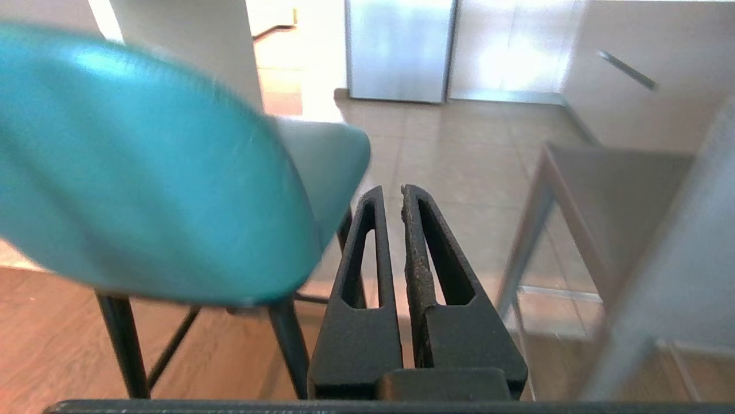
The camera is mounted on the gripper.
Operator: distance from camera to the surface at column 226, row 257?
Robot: 35.1 cm.
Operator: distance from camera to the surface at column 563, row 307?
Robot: 106.7 cm.
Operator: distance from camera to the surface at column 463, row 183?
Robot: 160.4 cm.
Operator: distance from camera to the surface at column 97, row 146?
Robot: 25.4 cm.
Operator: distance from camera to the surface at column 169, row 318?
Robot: 104.3 cm.
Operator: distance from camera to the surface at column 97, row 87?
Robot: 22.2 cm.
